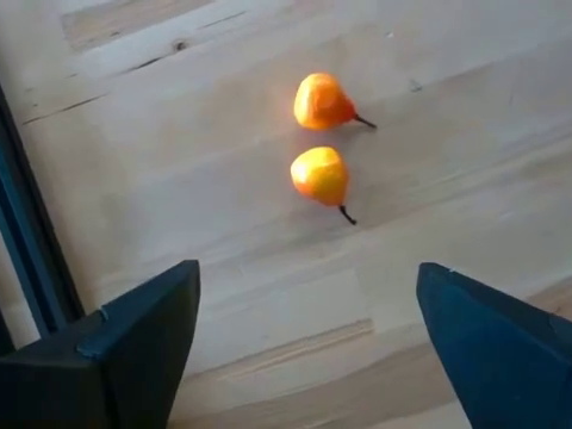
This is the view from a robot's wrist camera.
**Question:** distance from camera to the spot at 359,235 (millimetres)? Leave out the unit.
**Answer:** 236

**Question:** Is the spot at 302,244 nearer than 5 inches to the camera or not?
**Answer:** no

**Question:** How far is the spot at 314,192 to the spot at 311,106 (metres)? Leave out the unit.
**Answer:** 0.046

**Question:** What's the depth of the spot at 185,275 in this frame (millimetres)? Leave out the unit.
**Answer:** 93

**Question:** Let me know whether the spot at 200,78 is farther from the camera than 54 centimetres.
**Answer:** no

